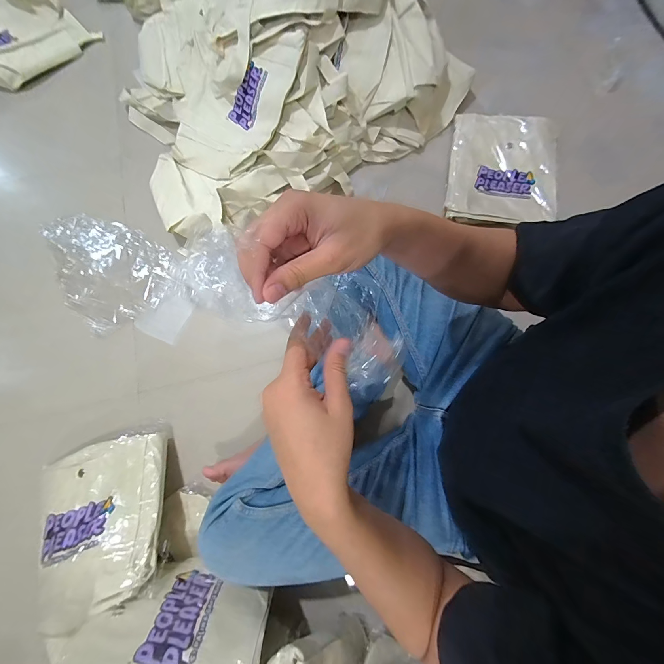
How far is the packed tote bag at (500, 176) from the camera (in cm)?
72.0
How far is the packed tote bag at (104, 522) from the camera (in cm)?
52.1
